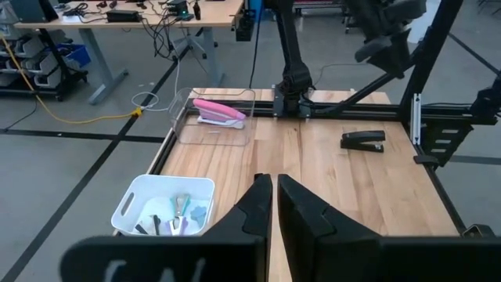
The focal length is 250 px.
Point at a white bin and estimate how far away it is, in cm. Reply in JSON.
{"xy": [152, 190], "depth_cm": 61.9}
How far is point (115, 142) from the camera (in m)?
2.13
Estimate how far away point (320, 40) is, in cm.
358.7
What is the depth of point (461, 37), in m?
3.41
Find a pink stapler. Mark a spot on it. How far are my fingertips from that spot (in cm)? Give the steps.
Where the fingertips would meet: at (276, 187), depth ≈ 11.0 cm
Pink stapler: at (218, 114), depth ≈ 81.9 cm
Ahead = object depth - fingertip depth = 81.9 - 11.0 = 70.9 cm
Right of the fingertips ≈ -12.1 cm
Down from the fingertips ≈ -11.1 cm
Straight-line distance = √(ahead² + right² + down²) = √(70.9² + (-12.1)² + (-11.1)²) = 72.8 cm
